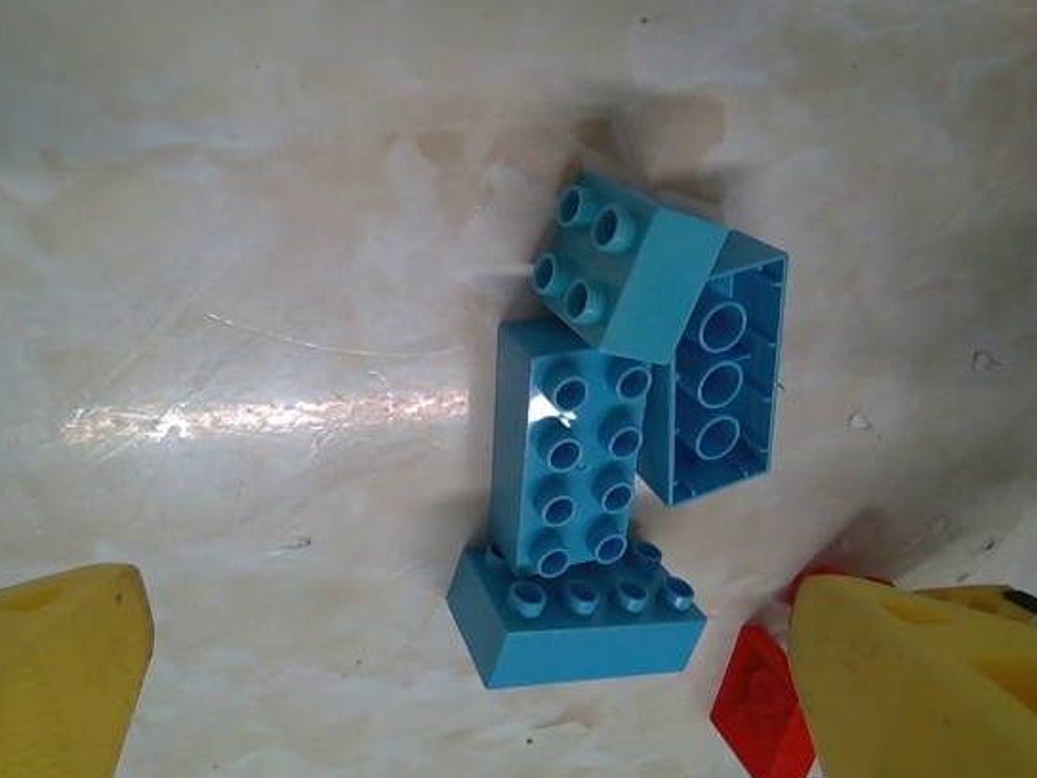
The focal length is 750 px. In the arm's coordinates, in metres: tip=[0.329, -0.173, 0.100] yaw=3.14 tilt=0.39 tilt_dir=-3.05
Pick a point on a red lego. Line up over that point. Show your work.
Red lego: pixel (755, 710)
Spot straight below the gripper: (326, 341)
Error right in the image: about 0.137 m
Error up in the image: about -0.158 m
Image right, in the arm's axes = (cos(yaw), sin(yaw)) = (cos(3.14), sin(3.14)) = (-1.000, 0.002)
Image up, in the arm's axes = (-sin(yaw), cos(yaw)) = (-0.002, -1.000)
Move = error right * image right + error up * image up = 0.137 * (-1.000, 0.002) + (-0.158) * (-0.002, -1.000) = (-0.137, 0.158) m
Goal = tip + move = (0.329, -0.173) + (-0.137, 0.158) = (0.192, -0.015) m
Length of the move = sqrt((-0.137)^2 + 0.158^2) = 0.209 m
Lined up to begin with (within 0.02 m)? 0.209 >= 0.02, so no
